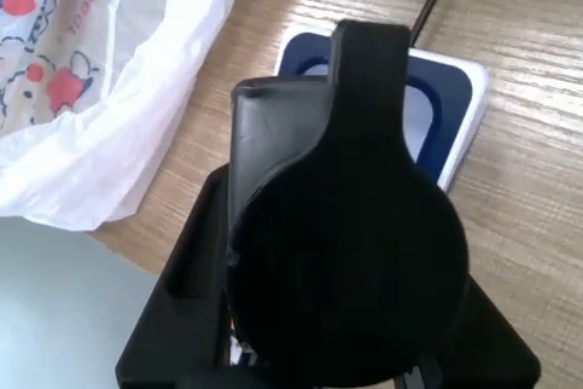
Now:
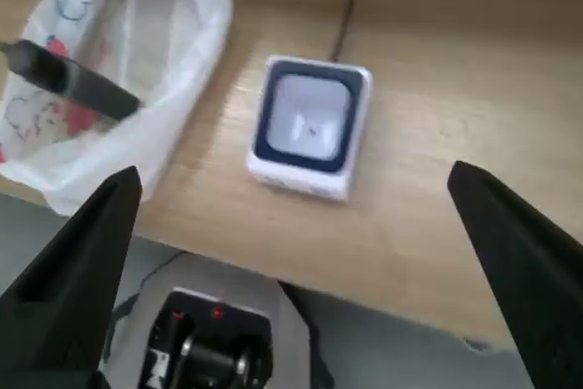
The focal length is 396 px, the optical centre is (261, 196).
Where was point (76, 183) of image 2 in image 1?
[2, 208]
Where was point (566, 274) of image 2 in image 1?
on the gripper
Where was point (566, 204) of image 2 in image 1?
out of view
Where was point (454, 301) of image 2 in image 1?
out of view
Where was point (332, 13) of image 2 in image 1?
out of view
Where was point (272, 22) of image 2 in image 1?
out of view
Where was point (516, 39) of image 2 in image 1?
out of view
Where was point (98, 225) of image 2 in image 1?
on the gripper
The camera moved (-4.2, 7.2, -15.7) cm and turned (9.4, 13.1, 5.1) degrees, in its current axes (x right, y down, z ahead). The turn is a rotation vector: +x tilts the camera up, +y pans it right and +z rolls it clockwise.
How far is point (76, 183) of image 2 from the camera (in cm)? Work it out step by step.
Match in image 1: (2, 208)
Lens distortion: small
With the camera's turn undone = (2, 208) rotated by (-9.4, -13.1, -5.1) degrees = (-157, 318)
Disparity in x = -157 − 76 = -233 px
Pixels from centre = -157 − 261 = -418 px
Depth = (focal length × move right − pixels from centre × move ahead) ÷ disparity = (396 × (-4.2) − (-418) × (-15.7)) ÷ (-233) = (-1663.2 − 6562.6) ÷ (-233) = -8225.8 ÷ (-233) = 35.3 cm
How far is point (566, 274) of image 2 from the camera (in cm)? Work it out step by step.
Match in image 1: it moves with the camera, so can't triangulate
Depth ≈ 8.0 cm
